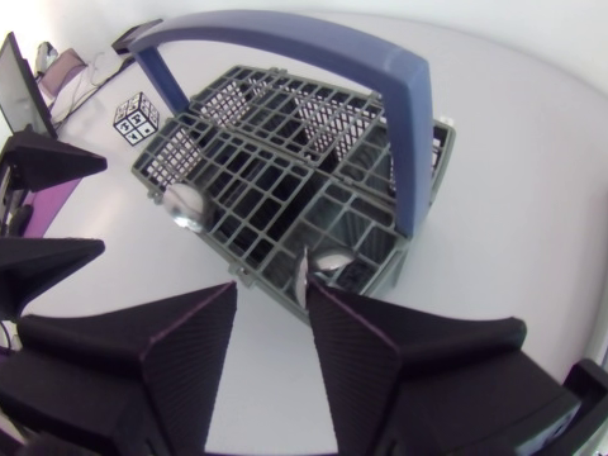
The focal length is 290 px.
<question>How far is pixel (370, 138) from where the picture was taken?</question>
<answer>About 17.5 cm.</answer>
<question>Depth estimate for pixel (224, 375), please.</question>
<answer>About 24.2 cm.</answer>
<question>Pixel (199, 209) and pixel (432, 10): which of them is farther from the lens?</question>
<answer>Pixel (432, 10).</answer>
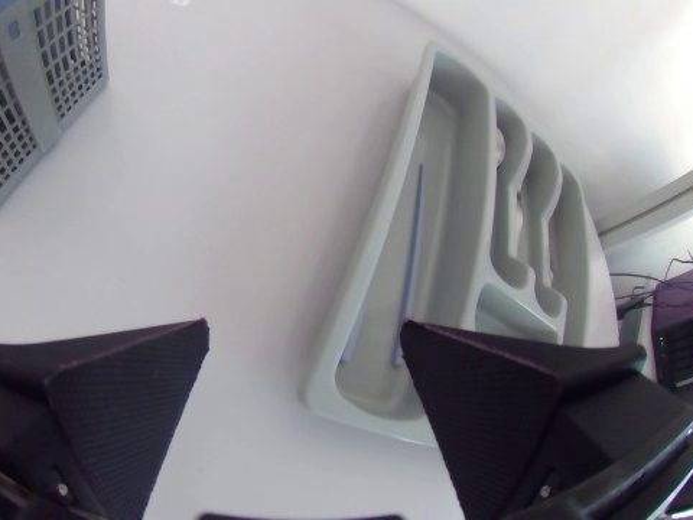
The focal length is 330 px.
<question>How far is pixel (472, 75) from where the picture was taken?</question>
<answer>About 30.3 cm.</answer>
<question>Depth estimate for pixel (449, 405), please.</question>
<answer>About 7.5 cm.</answer>
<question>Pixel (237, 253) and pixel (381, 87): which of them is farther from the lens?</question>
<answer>Pixel (381, 87).</answer>
